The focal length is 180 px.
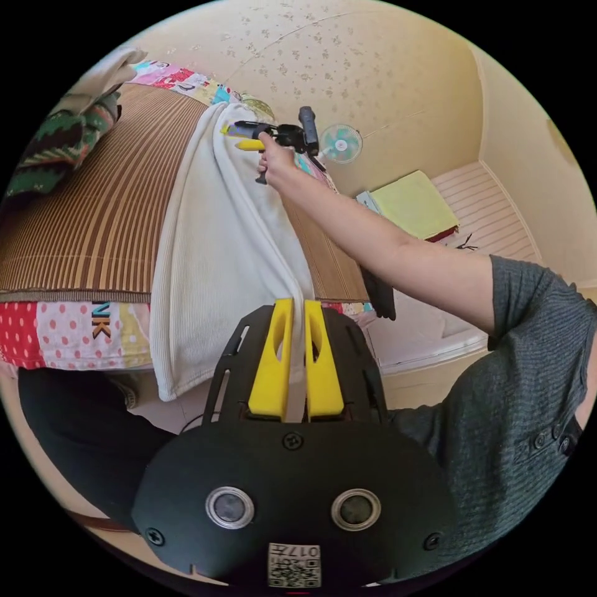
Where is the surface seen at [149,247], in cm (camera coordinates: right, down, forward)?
(-20.2, -7.7, 17.7)

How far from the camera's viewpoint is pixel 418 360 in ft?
7.031

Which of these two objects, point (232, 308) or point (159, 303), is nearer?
point (159, 303)

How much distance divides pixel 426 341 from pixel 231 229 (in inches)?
108.73

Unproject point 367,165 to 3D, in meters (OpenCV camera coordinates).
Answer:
(0.813, -1.674, 1.623)

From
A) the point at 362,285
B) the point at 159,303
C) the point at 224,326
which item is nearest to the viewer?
the point at 159,303

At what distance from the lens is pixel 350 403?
6.3 cm

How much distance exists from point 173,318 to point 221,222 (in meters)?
0.173

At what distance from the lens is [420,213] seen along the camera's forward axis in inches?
69.74

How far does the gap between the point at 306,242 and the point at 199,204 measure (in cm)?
37.0

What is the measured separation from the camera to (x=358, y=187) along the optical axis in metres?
1.982

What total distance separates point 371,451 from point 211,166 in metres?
0.453

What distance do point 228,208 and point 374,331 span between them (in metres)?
2.674

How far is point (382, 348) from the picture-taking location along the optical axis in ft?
8.131

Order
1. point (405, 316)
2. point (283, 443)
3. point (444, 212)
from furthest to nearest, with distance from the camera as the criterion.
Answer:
point (405, 316), point (444, 212), point (283, 443)

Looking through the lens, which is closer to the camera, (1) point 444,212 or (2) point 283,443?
(2) point 283,443

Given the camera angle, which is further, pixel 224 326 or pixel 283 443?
pixel 224 326

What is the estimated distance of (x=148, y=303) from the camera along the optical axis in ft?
0.545

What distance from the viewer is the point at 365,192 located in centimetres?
203.1

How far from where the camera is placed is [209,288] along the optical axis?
0.219m

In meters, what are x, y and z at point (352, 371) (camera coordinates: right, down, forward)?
(0.024, 0.031, 0.075)

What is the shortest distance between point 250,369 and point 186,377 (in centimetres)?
19.1

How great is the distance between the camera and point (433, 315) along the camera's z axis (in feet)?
6.707
